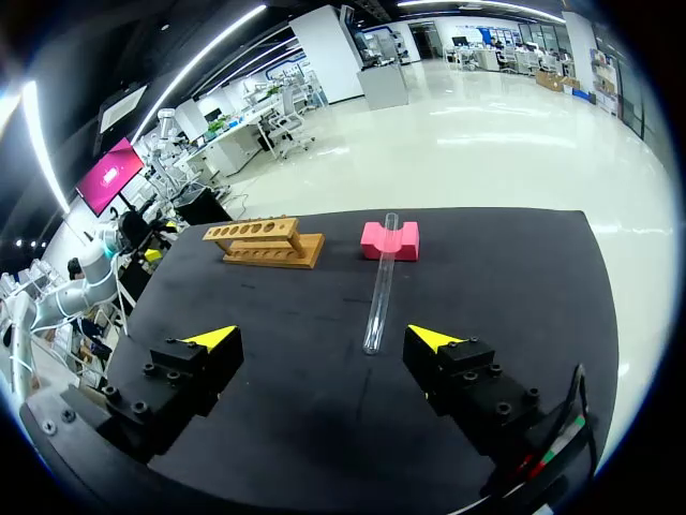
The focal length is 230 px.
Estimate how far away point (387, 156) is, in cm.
208.8
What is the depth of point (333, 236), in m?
0.405
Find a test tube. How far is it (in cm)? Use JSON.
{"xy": [384, 276], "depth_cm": 30.3}
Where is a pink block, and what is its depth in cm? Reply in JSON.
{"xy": [403, 244], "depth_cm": 29.4}
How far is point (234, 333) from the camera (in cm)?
9.7
